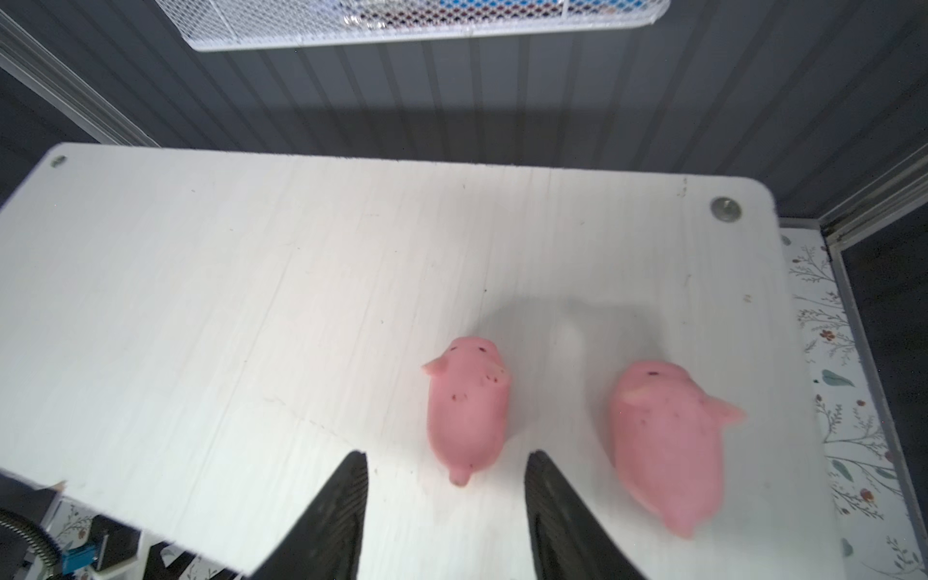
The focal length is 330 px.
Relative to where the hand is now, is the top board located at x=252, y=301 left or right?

Left, no doubt.

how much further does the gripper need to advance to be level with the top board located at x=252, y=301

0.09 m forward.

